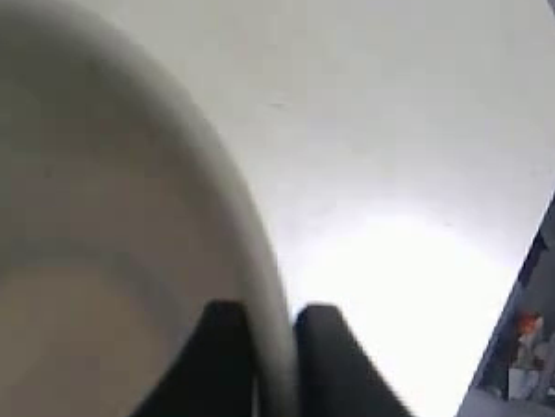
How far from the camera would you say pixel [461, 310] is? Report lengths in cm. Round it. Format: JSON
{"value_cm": 62}

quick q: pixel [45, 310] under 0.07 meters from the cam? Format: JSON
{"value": false}

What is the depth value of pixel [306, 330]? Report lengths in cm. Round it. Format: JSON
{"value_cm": 11}

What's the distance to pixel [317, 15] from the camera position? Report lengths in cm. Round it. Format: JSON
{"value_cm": 42}

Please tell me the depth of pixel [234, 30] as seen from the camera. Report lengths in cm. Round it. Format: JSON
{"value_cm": 38}

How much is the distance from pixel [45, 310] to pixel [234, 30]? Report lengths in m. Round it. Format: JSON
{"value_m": 0.24}

